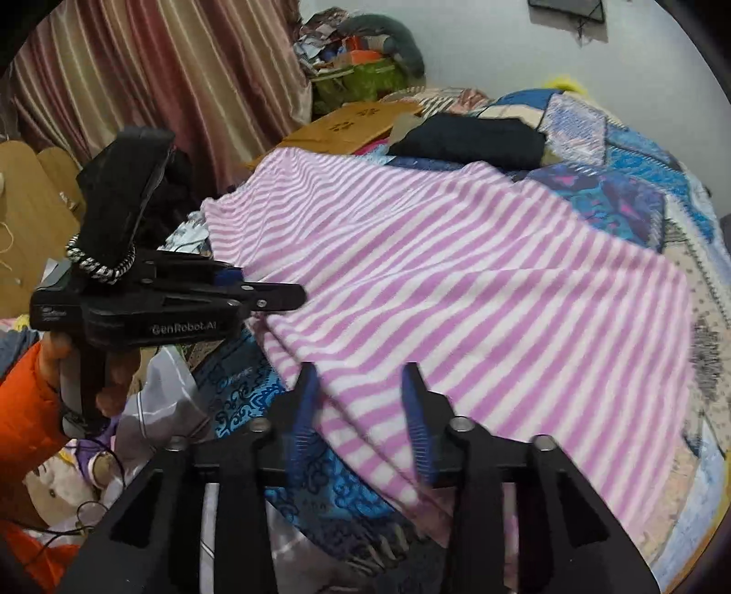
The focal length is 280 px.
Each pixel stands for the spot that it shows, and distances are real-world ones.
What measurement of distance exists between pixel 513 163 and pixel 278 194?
1.052ft

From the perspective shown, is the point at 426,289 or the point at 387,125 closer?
the point at 426,289

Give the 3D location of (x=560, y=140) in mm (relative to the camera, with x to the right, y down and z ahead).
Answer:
(442, -353, 411)

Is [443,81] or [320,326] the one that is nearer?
[320,326]

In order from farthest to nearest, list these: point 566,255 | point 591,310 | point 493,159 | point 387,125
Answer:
point 387,125
point 493,159
point 566,255
point 591,310

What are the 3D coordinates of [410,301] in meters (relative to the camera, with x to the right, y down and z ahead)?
(0.030, -0.001, 0.156)

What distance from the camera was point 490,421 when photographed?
0.334 feet

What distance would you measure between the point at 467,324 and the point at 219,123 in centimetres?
164.6

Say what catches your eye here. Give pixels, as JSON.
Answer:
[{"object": "bed", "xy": [640, 201]}]

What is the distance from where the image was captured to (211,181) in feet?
4.297

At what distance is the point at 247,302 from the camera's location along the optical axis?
140mm

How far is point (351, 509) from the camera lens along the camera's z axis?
0.103 m

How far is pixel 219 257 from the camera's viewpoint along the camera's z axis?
25.9 cm

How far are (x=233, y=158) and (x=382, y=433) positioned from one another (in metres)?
1.657

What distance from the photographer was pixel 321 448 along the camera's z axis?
125mm

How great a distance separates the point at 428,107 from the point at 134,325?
3.521 ft

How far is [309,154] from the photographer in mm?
359

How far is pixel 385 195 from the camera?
265mm
